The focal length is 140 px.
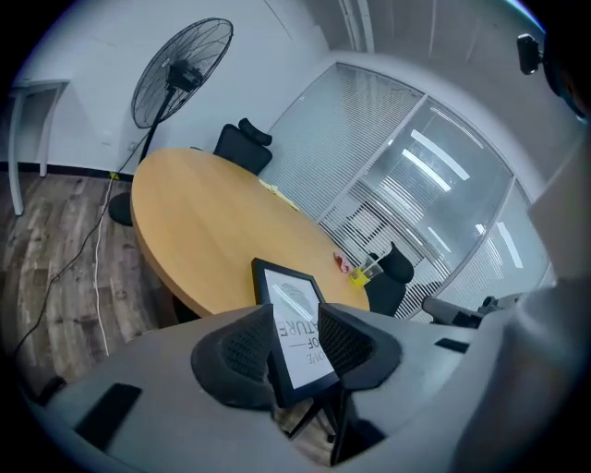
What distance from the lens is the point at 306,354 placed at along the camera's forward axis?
149 mm

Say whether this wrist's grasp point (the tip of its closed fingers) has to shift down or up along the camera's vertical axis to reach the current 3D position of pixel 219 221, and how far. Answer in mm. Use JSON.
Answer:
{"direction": "up", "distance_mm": 83}

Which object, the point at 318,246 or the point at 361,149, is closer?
the point at 318,246

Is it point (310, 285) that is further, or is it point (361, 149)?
point (361, 149)

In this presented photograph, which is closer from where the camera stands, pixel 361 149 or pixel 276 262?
pixel 276 262

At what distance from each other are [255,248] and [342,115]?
1435mm

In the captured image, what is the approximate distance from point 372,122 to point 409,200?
73.6 cm

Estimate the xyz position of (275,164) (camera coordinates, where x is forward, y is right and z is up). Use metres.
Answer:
(1.289, -0.201, 0.708)

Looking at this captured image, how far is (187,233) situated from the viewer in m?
0.179

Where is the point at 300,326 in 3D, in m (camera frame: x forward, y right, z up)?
(0.183, 0.007, -0.132)

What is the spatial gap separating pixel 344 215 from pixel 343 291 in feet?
2.537

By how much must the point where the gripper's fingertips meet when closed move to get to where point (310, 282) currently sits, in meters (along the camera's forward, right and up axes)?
(0.187, 0.025, -0.048)

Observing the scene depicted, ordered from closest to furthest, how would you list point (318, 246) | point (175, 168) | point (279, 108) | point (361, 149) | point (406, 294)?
point (175, 168), point (318, 246), point (406, 294), point (361, 149), point (279, 108)

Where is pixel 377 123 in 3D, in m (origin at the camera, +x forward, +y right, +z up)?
(0.888, 0.687, 0.956)

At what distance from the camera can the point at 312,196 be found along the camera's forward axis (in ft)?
3.743

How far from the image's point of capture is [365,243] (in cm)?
100.1

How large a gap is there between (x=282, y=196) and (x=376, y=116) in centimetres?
110.0

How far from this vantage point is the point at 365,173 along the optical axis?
97.0cm

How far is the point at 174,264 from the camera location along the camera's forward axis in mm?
132

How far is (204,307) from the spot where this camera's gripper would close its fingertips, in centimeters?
10.9

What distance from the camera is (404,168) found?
84.9 centimetres

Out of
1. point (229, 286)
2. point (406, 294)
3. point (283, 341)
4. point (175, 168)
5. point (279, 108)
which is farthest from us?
point (279, 108)

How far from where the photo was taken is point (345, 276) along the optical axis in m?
0.533

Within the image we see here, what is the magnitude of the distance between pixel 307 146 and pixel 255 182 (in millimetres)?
749

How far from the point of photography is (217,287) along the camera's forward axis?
154mm

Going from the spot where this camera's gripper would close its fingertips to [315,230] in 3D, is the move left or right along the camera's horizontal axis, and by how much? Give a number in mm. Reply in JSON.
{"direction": "right", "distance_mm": 108}

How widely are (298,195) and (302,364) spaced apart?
1.177m
